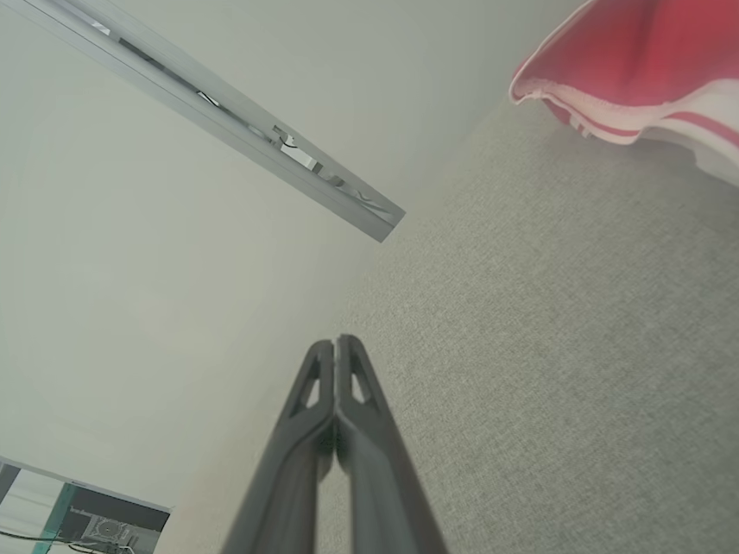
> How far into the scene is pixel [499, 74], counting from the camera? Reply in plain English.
In camera coordinates, pixel [499, 74] has a depth of 24.2in.
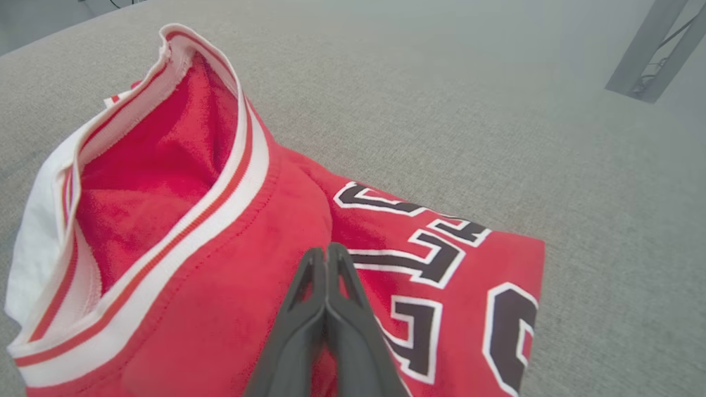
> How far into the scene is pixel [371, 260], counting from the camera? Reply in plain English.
In camera coordinates, pixel [371, 260] has a depth of 5.1in.
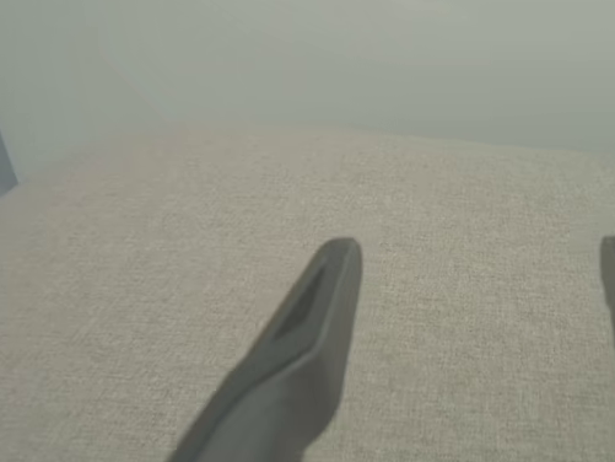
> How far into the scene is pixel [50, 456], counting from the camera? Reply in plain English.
In camera coordinates, pixel [50, 456] has a depth of 9.4in.
